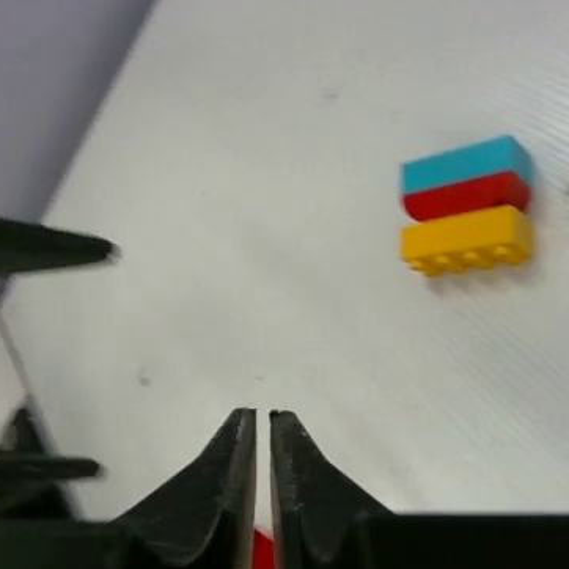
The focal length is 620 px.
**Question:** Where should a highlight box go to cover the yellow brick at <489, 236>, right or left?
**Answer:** right

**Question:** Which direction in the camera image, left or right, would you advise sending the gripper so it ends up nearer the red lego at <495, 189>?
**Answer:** right

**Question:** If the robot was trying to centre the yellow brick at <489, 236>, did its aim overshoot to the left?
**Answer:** yes

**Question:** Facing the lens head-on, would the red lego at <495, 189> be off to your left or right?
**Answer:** left

